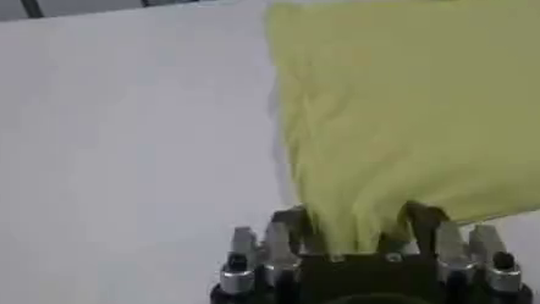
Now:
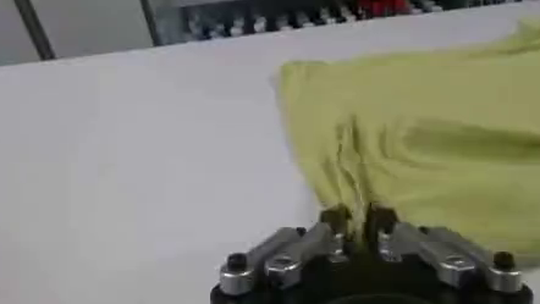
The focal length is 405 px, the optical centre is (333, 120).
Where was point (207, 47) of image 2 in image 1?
[197, 7]
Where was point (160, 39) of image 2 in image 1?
[151, 3]
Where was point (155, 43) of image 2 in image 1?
[146, 5]
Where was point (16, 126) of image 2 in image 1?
[31, 70]
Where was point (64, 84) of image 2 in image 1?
[68, 38]
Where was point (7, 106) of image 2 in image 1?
[21, 55]
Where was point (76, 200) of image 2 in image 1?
[90, 123]
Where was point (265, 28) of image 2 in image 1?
out of view
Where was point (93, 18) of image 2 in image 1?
out of view
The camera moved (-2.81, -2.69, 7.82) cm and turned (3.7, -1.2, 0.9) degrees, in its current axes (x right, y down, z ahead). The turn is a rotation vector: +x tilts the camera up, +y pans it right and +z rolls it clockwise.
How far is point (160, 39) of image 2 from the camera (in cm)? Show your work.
Same point in image 1: (151, 3)
Lens distortion: small
Corrected for the turn = (151, 3) rotated by (-3.7, 1.2, -0.9) degrees = (162, 34)
Parallax in y = 34 - 39 = -5 px, too small to triangulate
Depth by eye ≈ 114.1 cm
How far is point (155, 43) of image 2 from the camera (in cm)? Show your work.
Same point in image 1: (146, 5)
Lens distortion: small
Corrected for the turn = (146, 5) rotated by (-3.7, 1.2, -0.9) degrees = (157, 37)
Parallax in y = 37 - 43 = -6 px, too small to triangulate
Depth by eye ≈ 113.3 cm
